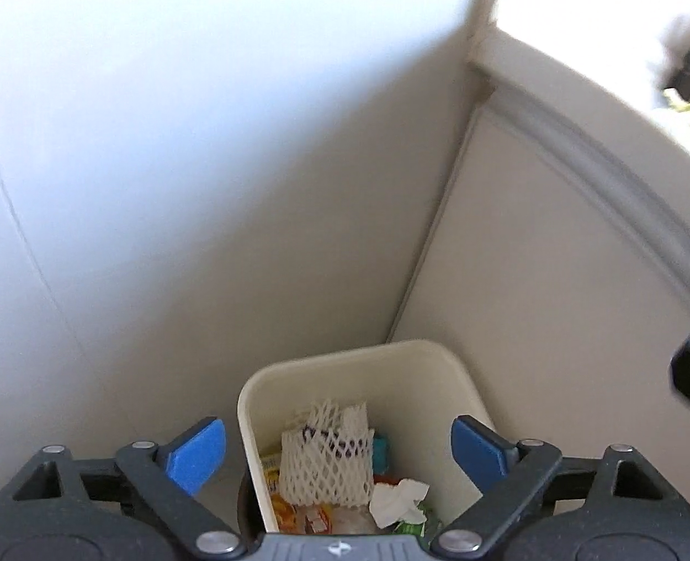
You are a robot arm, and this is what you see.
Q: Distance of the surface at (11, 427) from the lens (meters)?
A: That's 0.292 meters.
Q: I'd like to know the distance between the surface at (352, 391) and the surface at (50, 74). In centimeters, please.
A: roughly 37.2 centimeters
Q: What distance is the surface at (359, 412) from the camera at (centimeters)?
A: Looks like 41.4 centimeters.
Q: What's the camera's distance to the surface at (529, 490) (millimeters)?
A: Estimated at 69 millimeters.
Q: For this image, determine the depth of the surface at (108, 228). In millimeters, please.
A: The camera is 235 millimeters from the surface at (108, 228).
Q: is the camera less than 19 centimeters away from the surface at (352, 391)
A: no
